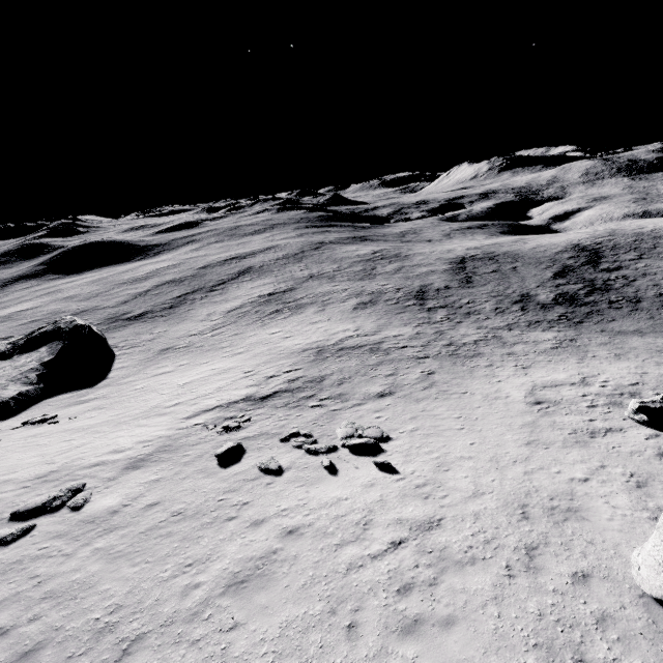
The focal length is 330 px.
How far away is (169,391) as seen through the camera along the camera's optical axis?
2423 cm

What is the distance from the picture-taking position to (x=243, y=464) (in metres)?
13.5

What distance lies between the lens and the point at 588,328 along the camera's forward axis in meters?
30.5

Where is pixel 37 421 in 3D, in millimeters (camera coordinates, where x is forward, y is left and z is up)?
(21625, 19158, -5846)

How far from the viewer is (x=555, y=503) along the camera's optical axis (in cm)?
989

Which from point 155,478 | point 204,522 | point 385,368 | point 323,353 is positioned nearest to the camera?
point 204,522

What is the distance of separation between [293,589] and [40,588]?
6.52m

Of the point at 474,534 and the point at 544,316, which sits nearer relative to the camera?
the point at 474,534

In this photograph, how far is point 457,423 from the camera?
15.7m

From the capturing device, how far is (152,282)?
77.1 meters

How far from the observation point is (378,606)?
7.22 metres

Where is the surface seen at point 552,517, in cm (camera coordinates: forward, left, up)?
(936, -624, -525)

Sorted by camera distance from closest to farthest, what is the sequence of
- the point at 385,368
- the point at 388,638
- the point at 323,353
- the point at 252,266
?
the point at 388,638 → the point at 385,368 → the point at 323,353 → the point at 252,266

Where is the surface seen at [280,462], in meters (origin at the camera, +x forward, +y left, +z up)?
(13.42, 2.08, -5.31)

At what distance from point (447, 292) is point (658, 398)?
2879cm

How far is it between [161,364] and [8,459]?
18.0 meters

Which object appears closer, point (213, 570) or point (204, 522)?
point (213, 570)

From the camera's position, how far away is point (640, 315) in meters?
32.2

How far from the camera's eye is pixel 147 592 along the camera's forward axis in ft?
26.5

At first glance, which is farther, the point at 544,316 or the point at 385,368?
the point at 544,316

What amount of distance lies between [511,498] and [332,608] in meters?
6.35

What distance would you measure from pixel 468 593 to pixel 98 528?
10801 millimetres

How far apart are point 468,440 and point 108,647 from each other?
1281 cm
